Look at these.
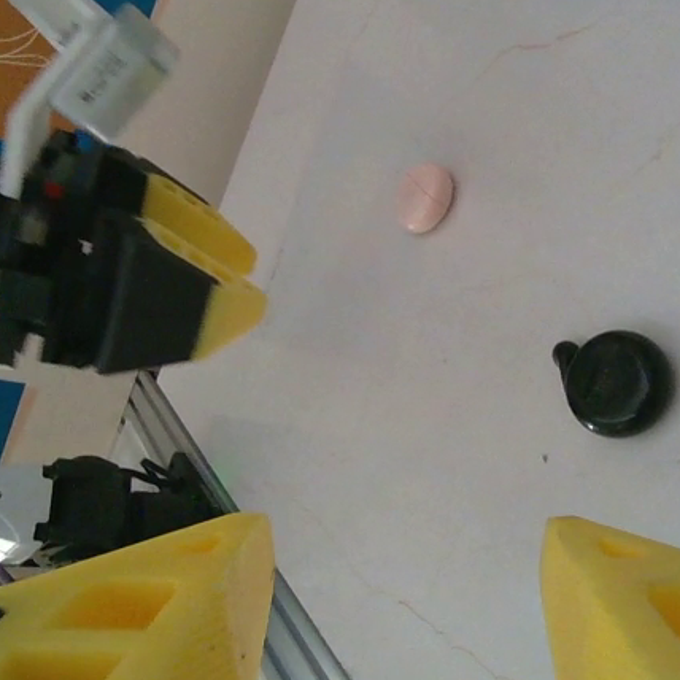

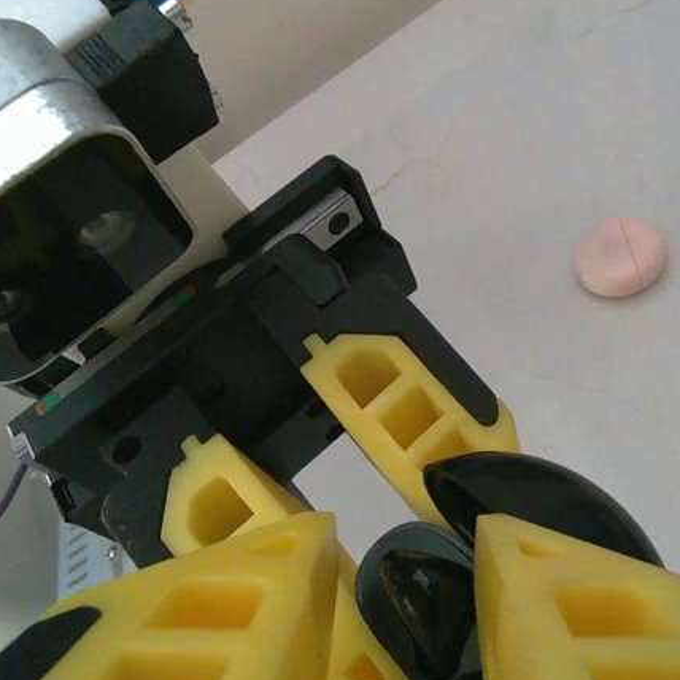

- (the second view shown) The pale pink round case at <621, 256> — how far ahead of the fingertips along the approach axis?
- I'd say 25.6 centimetres.
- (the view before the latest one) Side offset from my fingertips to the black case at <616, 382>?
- Maybe 9.4 centimetres to the right.
